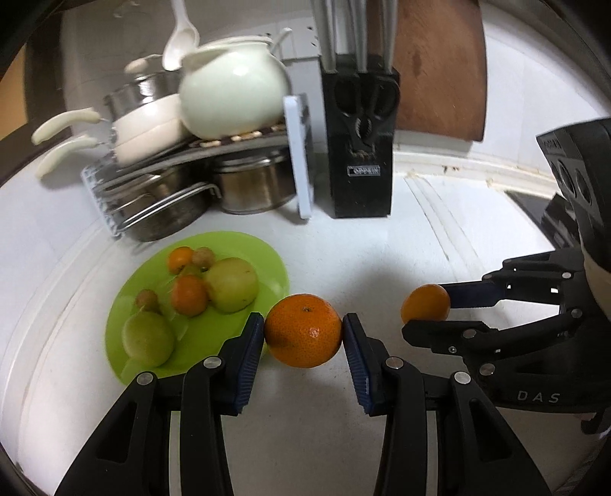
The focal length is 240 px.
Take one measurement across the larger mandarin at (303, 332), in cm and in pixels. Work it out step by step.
Actual size ≈ 3.9 cm
Opposite edges: (303, 293), (303, 368)
Size in pixels = 368 − 293 = 75 px
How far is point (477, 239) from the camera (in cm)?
26.0
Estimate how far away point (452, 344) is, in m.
0.10
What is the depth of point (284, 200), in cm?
36.7
